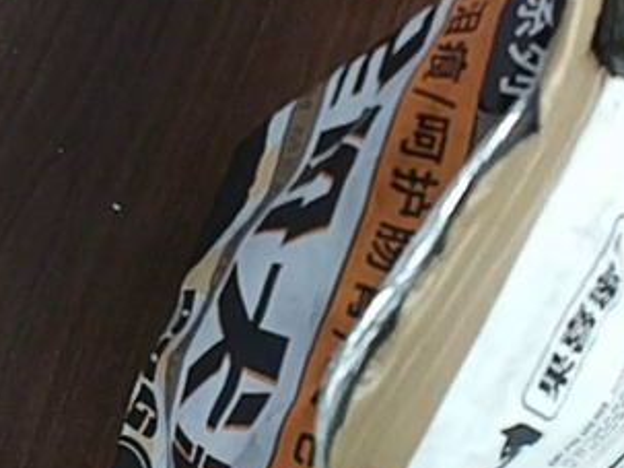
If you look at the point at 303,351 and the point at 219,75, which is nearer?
the point at 303,351

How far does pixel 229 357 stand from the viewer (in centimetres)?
15.9

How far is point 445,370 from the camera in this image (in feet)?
0.335

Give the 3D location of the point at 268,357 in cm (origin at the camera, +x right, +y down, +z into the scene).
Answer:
(-0.9, 2.7, 14.9)

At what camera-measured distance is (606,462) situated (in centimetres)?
17.5

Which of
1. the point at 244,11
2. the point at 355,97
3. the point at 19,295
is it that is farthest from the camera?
the point at 244,11

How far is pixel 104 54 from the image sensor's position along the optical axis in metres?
0.417

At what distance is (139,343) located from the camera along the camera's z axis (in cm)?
37.2

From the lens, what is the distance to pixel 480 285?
0.334 ft

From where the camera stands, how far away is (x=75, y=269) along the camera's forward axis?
0.384 metres

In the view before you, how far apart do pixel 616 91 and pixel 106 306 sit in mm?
323

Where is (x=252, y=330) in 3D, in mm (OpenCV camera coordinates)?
(-14, 22, 157)

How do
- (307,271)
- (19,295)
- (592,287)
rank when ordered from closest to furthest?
(592,287) → (307,271) → (19,295)

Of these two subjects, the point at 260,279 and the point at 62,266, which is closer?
the point at 260,279

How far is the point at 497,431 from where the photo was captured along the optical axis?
117 mm

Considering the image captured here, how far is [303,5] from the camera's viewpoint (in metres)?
0.416

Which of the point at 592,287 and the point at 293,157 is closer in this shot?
the point at 592,287

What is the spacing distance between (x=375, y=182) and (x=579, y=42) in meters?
0.064

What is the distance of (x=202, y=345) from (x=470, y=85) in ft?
0.291

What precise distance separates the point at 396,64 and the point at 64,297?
28.2cm

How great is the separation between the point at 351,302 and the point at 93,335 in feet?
0.894

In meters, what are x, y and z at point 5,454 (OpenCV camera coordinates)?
(-0.175, 0.129, 0.361)

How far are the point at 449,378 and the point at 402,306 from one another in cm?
2.1
